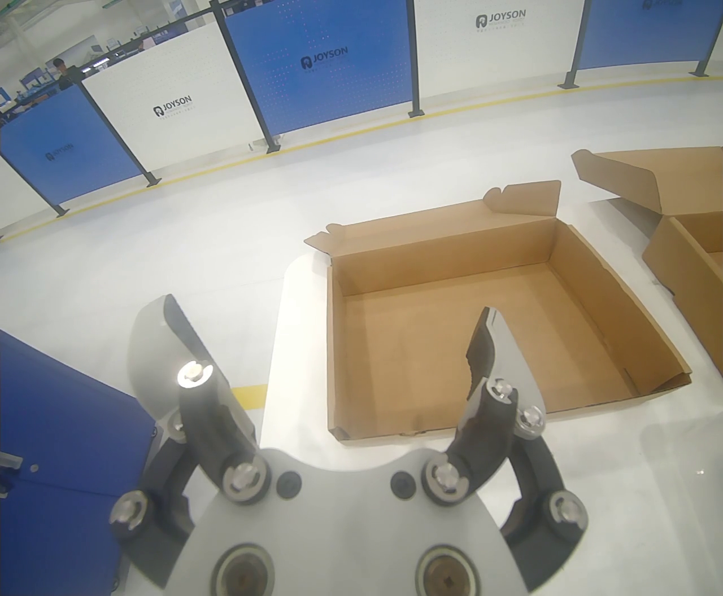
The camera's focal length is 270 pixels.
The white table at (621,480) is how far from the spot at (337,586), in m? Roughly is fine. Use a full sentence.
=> The actual distance between the spot at (337,586) and the white table at (621,480) is close to 0.32 metres.
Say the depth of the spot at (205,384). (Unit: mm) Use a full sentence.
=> The spot at (205,384) appears at a camera distance of 73 millimetres.
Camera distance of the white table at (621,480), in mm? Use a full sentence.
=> The distance from the camera to the white table at (621,480) is 217 millimetres.
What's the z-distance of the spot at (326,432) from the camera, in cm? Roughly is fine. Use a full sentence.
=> From the viewpoint of this photo, the spot at (326,432) is 30 centimetres away.
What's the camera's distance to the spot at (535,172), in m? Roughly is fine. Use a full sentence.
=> In camera coordinates, the spot at (535,172) has a depth of 1.76 metres.
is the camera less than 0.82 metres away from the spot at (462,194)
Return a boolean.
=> false
